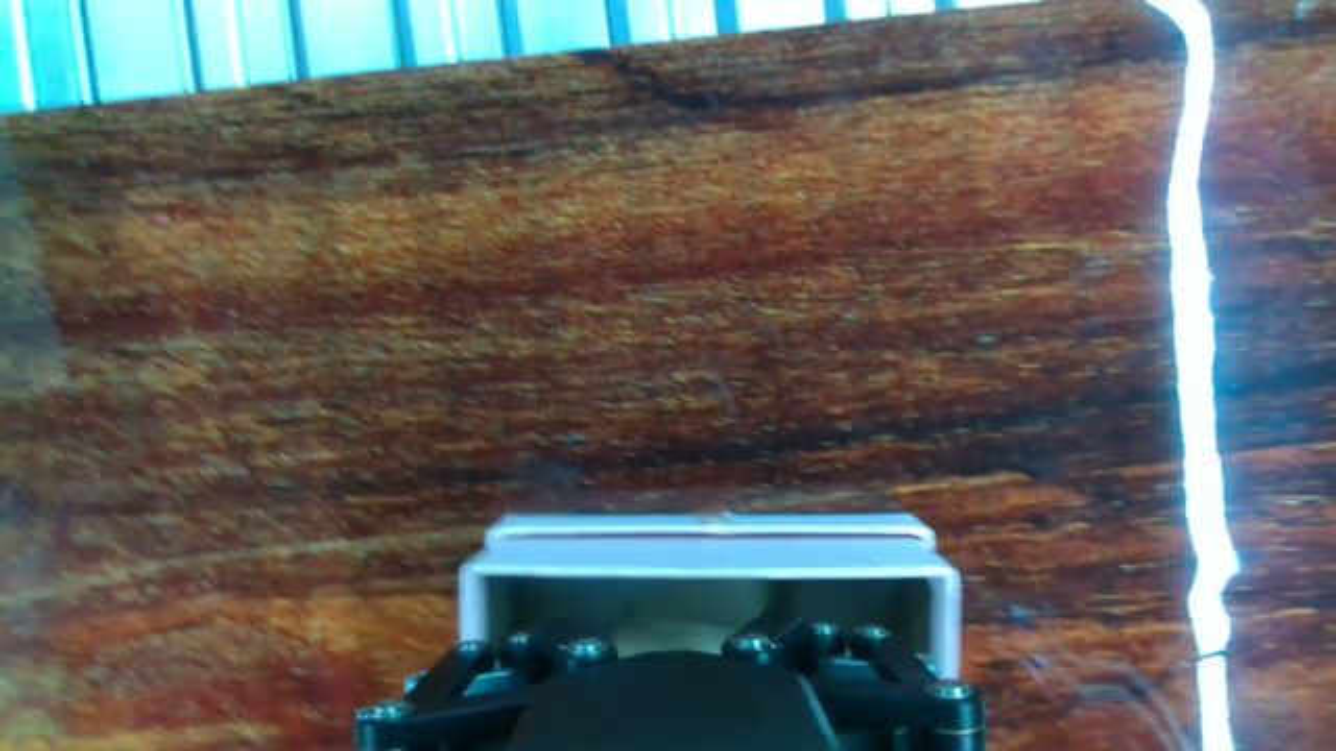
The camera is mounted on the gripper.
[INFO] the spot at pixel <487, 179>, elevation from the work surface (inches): 0.0
